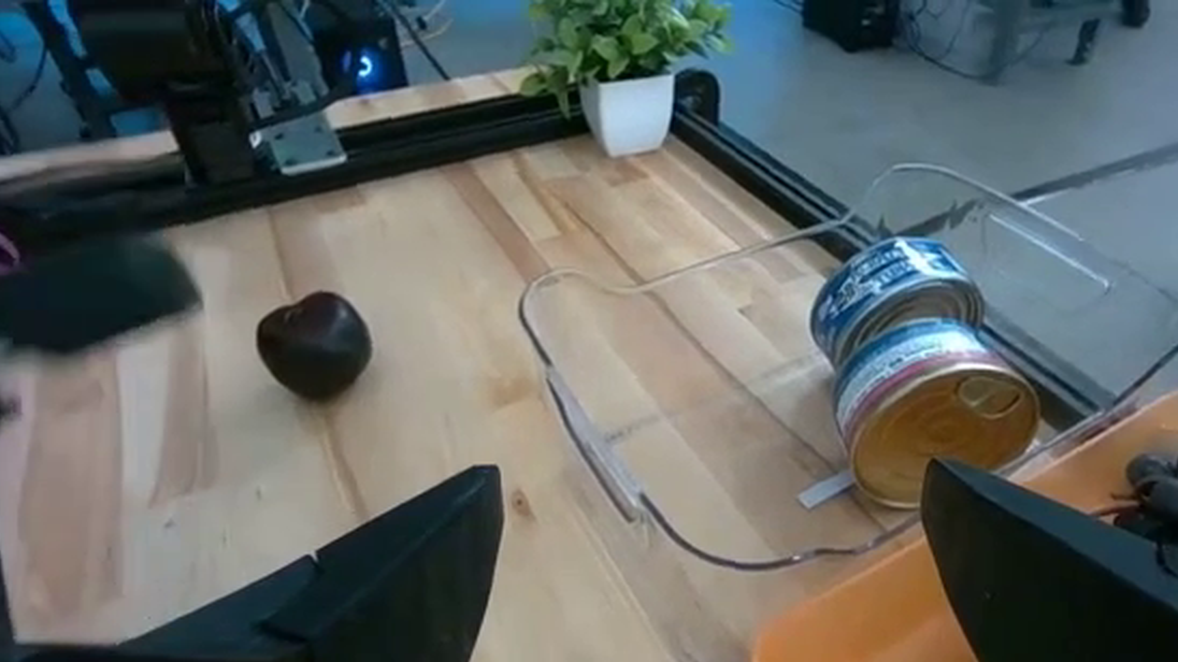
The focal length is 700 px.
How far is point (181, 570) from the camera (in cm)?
31.4
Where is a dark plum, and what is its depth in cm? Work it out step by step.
Location: (312, 347)
Opposite edges: (270, 371), (364, 324)
Span in pixels = √((364 - 270)² + (371 - 324)²) = 105 px
Real span ≈ 5.4 cm
Distance = focal length · real span / span in pixels = 700 · 5.4 / 105 = 36.0 cm
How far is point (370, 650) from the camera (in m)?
0.067
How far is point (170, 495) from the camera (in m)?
0.344
